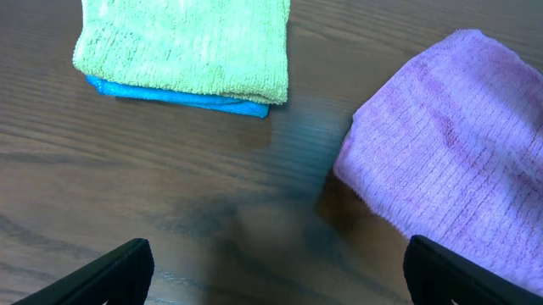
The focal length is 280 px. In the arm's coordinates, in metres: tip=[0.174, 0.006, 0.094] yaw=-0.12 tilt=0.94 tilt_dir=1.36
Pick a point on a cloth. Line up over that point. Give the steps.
Cloth: at (200, 47)
Spot straight below the gripper: (251, 273)
Offset right in the picture ≈ -0.051 m
Offset up in the picture ≈ 0.164 m
Picture right, in the arm's axes = (cos(yaw), sin(yaw)) = (cos(-0.12), sin(-0.12)) = (0.993, -0.120)
Picture up, in the arm's axes = (-sin(yaw), cos(yaw)) = (0.120, 0.993)
Move = offset right × picture right + offset up × picture up = -0.051 × (0.993, -0.120) + 0.164 × (0.120, 0.993) = (-0.031, 0.169) m
New position = tip + move = (0.174, 0.006) + (-0.031, 0.169) = (0.143, 0.175) m
Length of the move = √((-0.031)² + 0.169²) = 0.172 m
Already lined up (within 0.02 m)? 0.172 ≥ 0.02, so no
